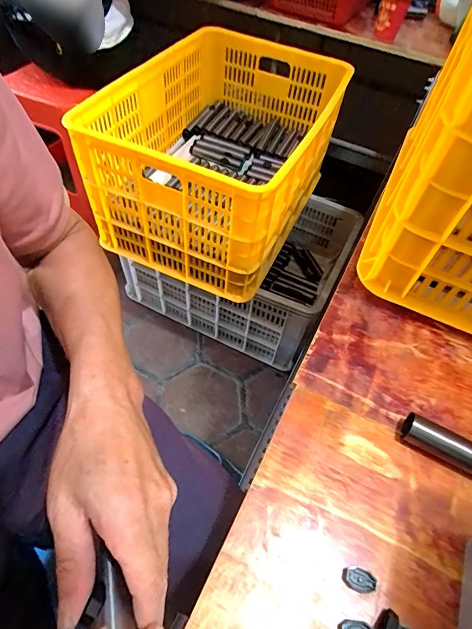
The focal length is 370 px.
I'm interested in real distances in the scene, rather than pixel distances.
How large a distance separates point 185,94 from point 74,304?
0.905m

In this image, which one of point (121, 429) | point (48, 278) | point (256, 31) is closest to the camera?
point (121, 429)

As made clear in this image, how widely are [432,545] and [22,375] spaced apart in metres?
0.381

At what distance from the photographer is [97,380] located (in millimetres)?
272

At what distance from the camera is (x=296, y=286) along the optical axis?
1.115 metres

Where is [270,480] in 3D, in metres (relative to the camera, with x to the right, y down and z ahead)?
(0.029, 0.139, 0.312)

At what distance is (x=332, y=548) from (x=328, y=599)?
0.107ft

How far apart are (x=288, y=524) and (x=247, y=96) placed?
108.8 centimetres

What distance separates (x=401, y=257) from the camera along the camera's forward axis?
0.380 meters

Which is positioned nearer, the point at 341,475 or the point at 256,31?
the point at 341,475

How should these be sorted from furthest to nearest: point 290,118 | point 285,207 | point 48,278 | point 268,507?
point 290,118 → point 285,207 → point 48,278 → point 268,507

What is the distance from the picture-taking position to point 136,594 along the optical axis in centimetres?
20.6

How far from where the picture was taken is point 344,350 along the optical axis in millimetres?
392

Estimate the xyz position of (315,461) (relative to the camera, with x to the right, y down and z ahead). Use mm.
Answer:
(69, 128, 324)

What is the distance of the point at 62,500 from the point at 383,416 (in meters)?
0.279

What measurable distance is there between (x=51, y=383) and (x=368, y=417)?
0.335 m

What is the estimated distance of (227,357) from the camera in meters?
1.109

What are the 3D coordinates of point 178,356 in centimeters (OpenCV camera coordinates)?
(-16.9, 12.4, 109.5)

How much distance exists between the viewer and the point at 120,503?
8.48 inches

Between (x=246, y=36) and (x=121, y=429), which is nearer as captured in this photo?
(x=121, y=429)

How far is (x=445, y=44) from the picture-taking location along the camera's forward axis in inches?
31.90

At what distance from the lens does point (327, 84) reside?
0.933 metres

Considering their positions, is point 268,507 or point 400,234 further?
point 400,234
